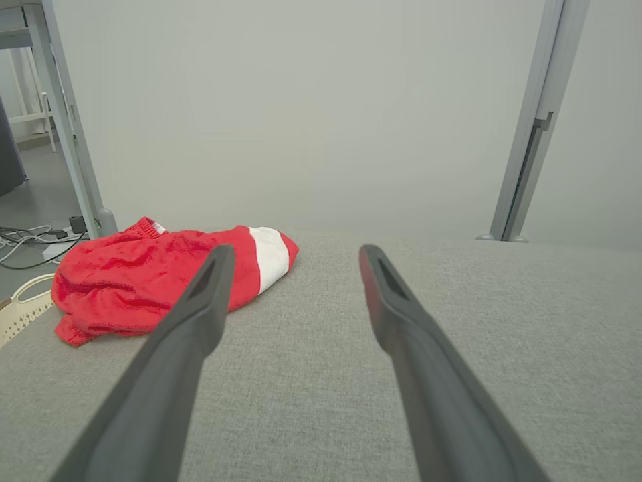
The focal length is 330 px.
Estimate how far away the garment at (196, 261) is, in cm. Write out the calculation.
Real size ≈ 25.2 cm
Edges: (53, 299), (287, 237)
Size in pixels = √((287 - 53)² + (299 - 237)²) = 242 px
Depth = focal length · real size / size in pixels = 330 · 25.2 / 242 = 34.4 cm
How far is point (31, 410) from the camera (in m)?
0.228
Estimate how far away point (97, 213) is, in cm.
90.7
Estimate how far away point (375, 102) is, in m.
0.652
